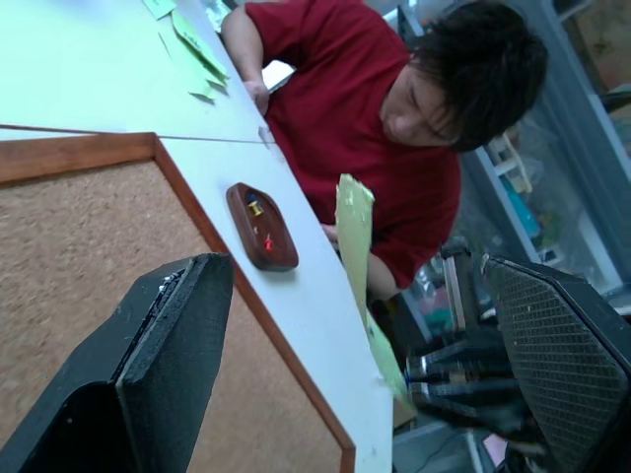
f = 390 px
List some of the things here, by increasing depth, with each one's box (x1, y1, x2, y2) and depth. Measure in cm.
- cork board: [0, 162, 341, 473]; 17.5 cm
- brown wooden tray: [226, 182, 299, 272]; 37.7 cm
- green paper piece: [159, 29, 214, 100]; 45.4 cm
- green paper piece: [172, 11, 229, 84]; 48.7 cm

